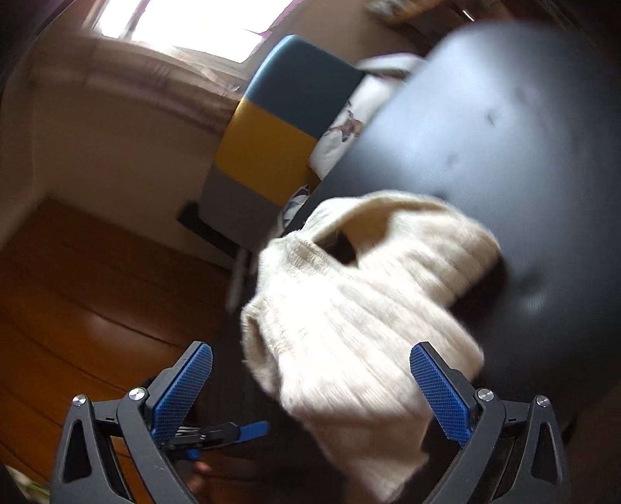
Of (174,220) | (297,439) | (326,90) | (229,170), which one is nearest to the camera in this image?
(297,439)

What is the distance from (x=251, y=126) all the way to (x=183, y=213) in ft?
2.371

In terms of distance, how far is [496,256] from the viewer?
0.147m

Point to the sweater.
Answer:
(361, 306)

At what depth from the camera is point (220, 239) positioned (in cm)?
138.1

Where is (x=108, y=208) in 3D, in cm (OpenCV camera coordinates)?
(-142.9, -43.7, 122.8)

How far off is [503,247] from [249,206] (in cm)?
117.7

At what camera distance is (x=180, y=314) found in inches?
52.90

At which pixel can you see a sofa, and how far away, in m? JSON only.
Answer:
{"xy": [280, 128], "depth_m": 0.910}

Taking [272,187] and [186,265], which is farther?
[186,265]

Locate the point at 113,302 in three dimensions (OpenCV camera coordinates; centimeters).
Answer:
(-115.4, 19.2, 106.5)

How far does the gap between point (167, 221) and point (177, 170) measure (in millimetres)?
399

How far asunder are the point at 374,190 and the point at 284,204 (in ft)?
2.791

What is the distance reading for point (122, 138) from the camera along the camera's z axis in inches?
36.84

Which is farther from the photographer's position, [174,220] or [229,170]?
[174,220]

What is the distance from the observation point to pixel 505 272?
13.9cm

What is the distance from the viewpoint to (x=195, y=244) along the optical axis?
5.292ft

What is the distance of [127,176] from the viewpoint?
111.7 centimetres

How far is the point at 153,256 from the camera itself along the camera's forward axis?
141.8 cm

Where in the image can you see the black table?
(505, 136)
